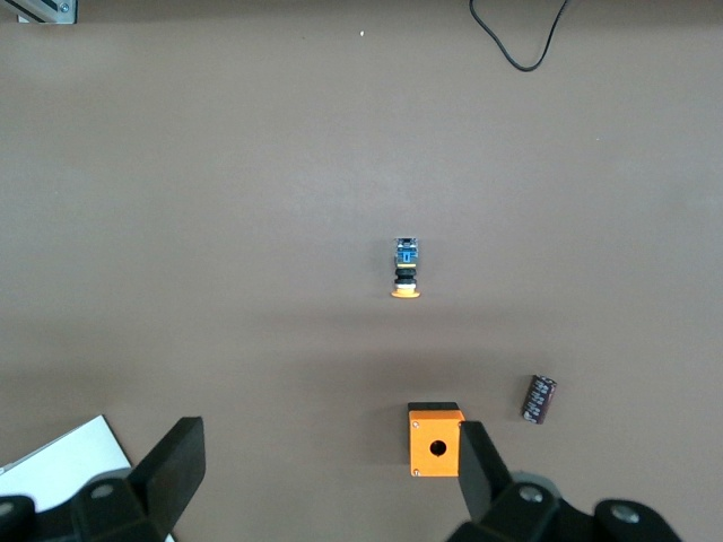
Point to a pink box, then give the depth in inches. I don't see any pink box in this image.
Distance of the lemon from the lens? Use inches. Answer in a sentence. This photo doesn't show any lemon.
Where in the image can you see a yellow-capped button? (407, 268)
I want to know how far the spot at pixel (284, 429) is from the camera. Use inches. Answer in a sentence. From the viewpoint of this photo, the spot at pixel (284, 429) is 25.3 inches away.
